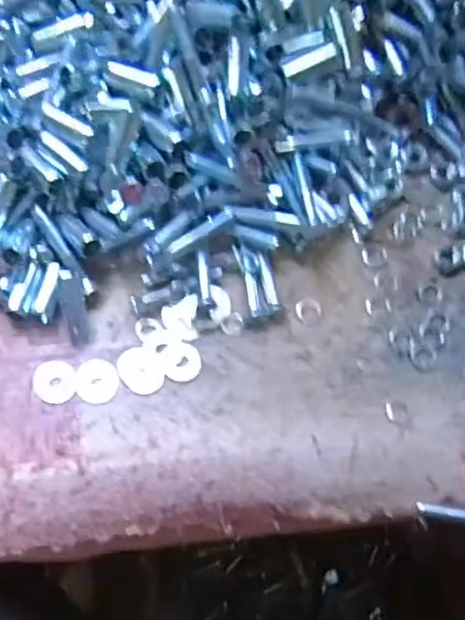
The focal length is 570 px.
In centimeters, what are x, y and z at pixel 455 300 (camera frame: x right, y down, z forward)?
(13.0, -0.2, 35.9)

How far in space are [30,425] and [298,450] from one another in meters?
0.143

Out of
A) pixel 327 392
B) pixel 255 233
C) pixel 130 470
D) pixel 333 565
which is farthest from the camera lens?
pixel 333 565

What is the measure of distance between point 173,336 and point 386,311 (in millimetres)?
126

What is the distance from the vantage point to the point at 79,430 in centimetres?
29.2

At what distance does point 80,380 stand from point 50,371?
18mm

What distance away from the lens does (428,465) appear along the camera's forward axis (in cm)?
30.0

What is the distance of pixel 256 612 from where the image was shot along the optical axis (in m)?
0.620

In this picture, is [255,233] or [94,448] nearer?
[94,448]

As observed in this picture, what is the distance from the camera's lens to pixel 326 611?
0.631 m

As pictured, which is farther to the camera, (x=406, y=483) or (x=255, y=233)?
(x=255, y=233)

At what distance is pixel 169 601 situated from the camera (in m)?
0.628

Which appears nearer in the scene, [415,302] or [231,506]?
[231,506]

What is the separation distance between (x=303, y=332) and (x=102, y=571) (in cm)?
46.1

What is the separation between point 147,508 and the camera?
272 millimetres

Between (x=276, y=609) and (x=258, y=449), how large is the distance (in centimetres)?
43.5

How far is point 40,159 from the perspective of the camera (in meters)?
0.337

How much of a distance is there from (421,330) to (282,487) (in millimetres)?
129

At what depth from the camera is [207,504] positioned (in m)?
0.276

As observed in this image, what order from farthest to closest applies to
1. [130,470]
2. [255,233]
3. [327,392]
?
[255,233], [327,392], [130,470]

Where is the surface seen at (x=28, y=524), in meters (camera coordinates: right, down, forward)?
(-0.103, 0.108, 0.264)

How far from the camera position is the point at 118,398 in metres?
0.307

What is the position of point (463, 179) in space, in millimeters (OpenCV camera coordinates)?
(143, -77, 397)
